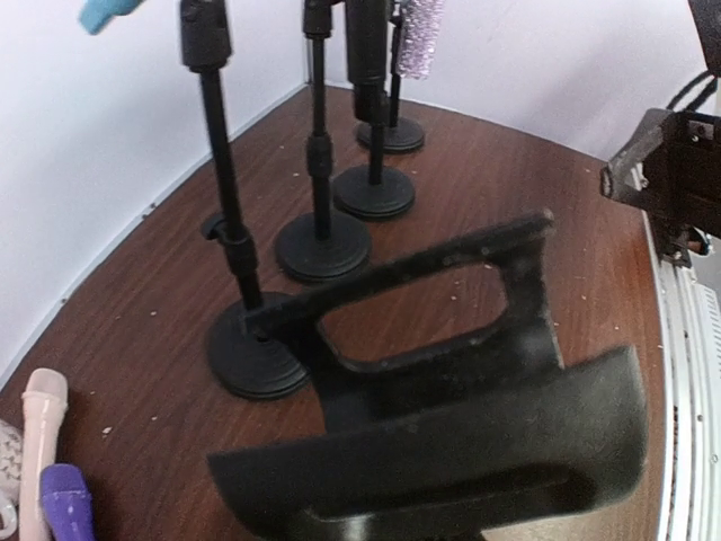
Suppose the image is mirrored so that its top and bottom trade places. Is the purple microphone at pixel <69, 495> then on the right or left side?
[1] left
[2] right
[1]
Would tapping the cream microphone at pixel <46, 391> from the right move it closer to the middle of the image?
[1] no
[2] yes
[1]
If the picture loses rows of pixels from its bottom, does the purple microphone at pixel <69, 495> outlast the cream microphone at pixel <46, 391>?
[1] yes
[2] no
[2]
